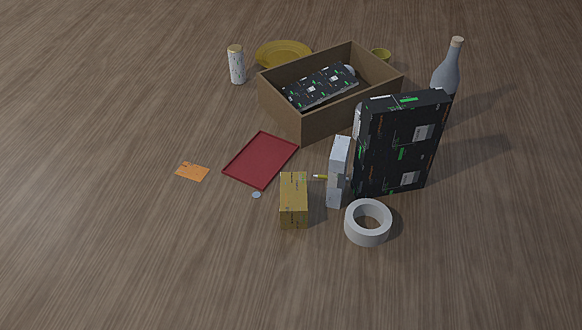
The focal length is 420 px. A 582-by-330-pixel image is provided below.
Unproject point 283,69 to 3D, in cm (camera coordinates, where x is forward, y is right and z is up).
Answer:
(134.3, -2.3, 30.9)

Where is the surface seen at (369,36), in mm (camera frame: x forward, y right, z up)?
(1687, 319, 523)

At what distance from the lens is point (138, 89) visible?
1.451m

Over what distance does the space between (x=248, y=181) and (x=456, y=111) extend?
2.363 feet

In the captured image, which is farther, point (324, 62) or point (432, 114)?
point (324, 62)

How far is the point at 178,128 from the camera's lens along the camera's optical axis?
1303mm

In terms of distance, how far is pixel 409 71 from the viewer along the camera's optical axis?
1.512 meters

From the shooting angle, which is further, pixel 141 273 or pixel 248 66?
pixel 248 66

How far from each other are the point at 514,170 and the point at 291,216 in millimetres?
658

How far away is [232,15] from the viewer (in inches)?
71.68

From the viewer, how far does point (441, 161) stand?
1.195 meters

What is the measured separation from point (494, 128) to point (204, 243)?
0.937 meters

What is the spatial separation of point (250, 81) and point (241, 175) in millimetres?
455

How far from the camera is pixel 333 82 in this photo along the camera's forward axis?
1.294 m

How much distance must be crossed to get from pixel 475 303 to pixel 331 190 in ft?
1.323

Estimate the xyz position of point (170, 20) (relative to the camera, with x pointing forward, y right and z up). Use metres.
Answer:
(1.791, -0.519, 0.620)

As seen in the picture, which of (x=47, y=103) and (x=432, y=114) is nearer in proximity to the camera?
(x=432, y=114)

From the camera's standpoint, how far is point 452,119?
1321 mm

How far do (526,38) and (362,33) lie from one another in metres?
0.651

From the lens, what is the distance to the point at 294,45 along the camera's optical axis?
5.298ft

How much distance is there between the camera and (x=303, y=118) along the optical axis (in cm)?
115.5
